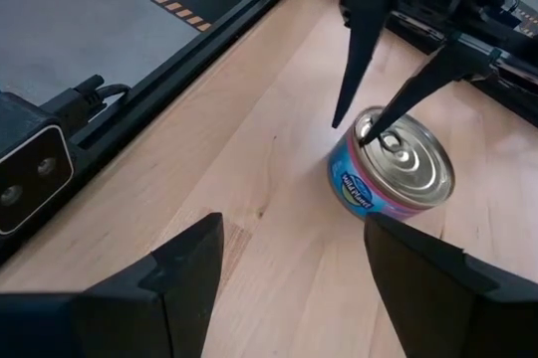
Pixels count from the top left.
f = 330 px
Q: Left or right: which way must the jaws travel to line up with the blue-and-pink labelled tin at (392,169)? Format: JSON
A: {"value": "right"}
Q: What is the remaining forward travel for the fingers to reach the blue-and-pink labelled tin, in inches? Format: JSON
A: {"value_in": 4.3}
